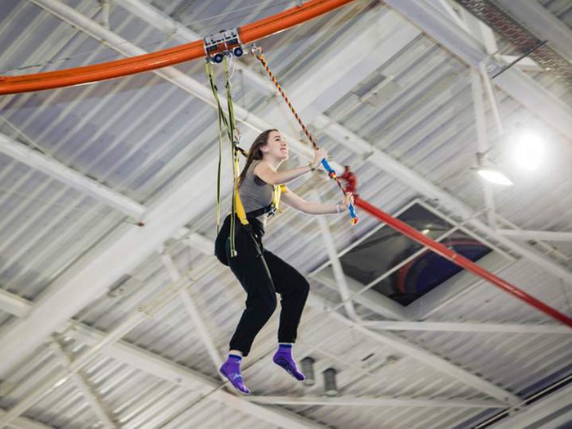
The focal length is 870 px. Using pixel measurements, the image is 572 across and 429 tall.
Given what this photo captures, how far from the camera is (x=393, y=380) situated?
494 inches

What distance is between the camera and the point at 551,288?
1167 cm

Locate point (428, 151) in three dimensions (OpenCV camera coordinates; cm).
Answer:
(159, -70, 978)

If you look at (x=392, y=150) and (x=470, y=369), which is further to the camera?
(x=470, y=369)

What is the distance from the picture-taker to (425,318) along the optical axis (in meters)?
11.6

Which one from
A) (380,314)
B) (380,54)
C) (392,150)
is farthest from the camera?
(380,314)

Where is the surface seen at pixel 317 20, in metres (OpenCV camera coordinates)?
(0.30, -1.84, 8.33)

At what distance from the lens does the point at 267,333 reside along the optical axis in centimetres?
1134

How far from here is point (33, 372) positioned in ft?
36.7

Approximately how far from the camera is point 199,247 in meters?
9.83

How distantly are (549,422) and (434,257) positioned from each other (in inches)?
141

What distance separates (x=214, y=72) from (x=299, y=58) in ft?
2.75

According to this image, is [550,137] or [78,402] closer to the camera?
[550,137]

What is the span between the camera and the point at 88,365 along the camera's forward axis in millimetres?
11167

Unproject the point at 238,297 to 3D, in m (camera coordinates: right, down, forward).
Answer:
(-0.59, 1.03, 10.81)

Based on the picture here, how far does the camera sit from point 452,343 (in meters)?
12.2

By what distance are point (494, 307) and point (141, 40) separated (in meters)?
6.21

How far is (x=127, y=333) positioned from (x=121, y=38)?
4.29 m

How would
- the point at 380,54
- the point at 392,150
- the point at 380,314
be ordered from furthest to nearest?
the point at 380,314 > the point at 392,150 > the point at 380,54

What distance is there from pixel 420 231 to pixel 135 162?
12.1ft

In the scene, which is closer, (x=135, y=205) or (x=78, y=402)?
(x=135, y=205)

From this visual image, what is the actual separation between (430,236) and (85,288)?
4.23 m

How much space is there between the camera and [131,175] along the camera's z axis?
922 cm
